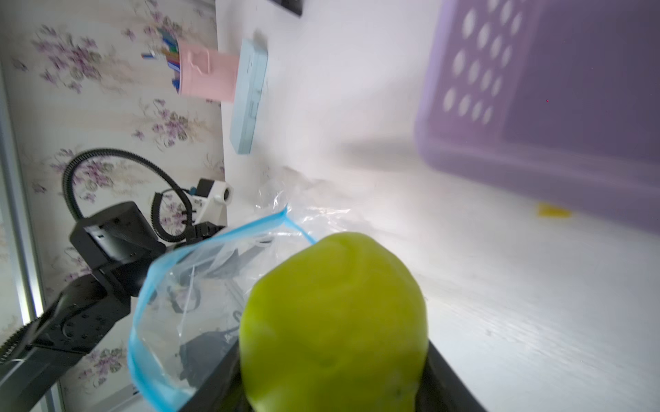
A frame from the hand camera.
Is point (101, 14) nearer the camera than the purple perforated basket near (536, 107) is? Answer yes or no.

No.

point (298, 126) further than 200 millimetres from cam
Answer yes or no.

Yes.

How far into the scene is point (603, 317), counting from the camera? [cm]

12.2 centimetres.

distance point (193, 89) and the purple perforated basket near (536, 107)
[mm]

524 millimetres.

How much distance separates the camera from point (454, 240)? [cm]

17.7 centimetres.

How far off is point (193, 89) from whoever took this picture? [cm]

44.9 centimetres.

